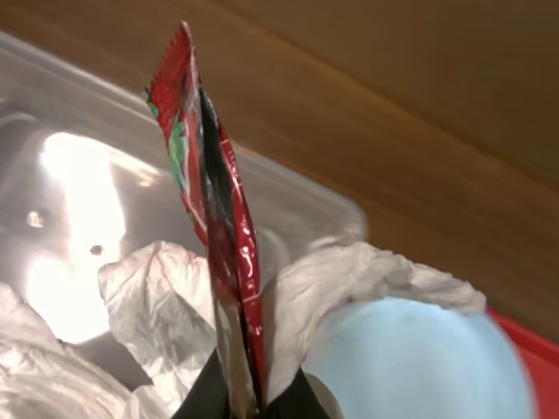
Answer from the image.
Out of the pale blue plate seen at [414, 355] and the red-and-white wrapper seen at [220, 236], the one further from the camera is the pale blue plate.
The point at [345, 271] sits 3.8 in from the camera.
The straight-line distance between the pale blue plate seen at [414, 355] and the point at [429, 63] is 9.3 in.
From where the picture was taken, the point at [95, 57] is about 13.6 in away.
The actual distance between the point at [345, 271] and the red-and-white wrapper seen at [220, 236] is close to 1.3 in.
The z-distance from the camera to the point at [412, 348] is 12.9 in.
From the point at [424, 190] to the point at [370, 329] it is 5.4 in.
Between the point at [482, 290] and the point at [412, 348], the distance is 3.4 in.
